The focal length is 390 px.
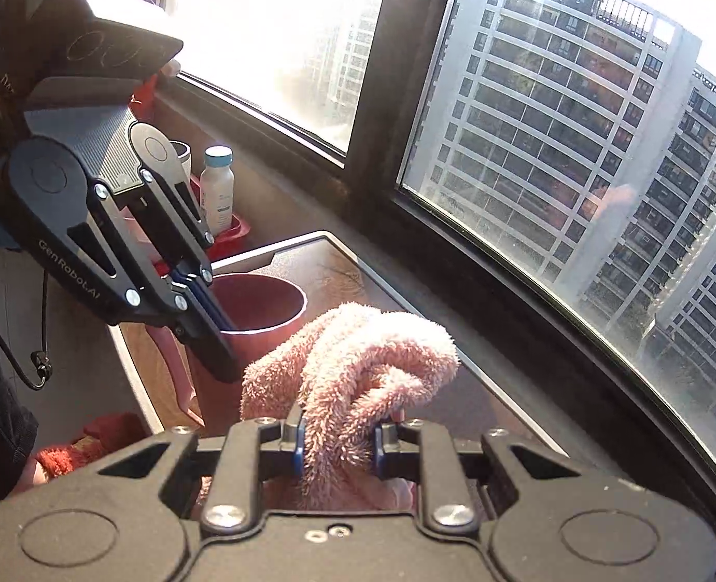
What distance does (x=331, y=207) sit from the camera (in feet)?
1.767

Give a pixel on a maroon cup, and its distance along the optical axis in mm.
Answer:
(261, 302), 243 mm

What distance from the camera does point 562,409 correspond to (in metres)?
0.356

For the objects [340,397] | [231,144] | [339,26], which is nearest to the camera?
[340,397]

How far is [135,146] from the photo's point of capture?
166 millimetres

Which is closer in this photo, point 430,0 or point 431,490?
point 431,490

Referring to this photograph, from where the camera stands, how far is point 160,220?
172 mm

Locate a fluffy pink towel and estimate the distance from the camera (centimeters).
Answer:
(349, 355), 12.1 centimeters

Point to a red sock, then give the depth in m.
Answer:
[85, 443], 0.326 m

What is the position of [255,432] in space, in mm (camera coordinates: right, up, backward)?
(-25, -35, -88)

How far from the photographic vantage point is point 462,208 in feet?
1.487

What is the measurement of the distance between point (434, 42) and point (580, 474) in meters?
0.440

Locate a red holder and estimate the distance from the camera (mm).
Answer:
(235, 230), 561 mm

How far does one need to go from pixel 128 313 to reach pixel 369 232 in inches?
15.44

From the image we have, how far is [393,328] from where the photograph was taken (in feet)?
0.435

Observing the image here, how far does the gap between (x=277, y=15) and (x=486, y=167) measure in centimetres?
48.0

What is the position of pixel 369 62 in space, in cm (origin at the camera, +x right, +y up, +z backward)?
(1.6, 28.0, -41.4)

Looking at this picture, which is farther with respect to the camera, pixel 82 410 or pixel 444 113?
pixel 82 410

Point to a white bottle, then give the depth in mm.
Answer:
(218, 188), 506 mm

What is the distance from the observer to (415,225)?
1.512 ft

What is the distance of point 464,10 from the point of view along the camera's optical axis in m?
0.332

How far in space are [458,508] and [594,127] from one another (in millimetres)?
386
